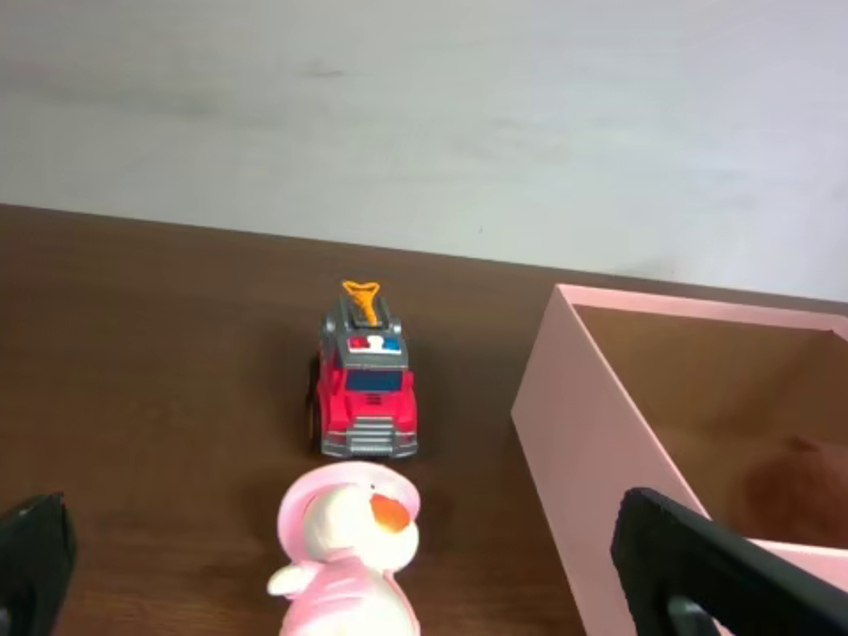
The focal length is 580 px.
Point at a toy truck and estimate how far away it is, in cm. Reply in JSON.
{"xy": [359, 398], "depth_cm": 31.8}
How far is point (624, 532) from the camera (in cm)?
9.3
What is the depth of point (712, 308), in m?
0.357
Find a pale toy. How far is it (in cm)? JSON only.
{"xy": [352, 502], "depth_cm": 25.1}
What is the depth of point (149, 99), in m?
0.564
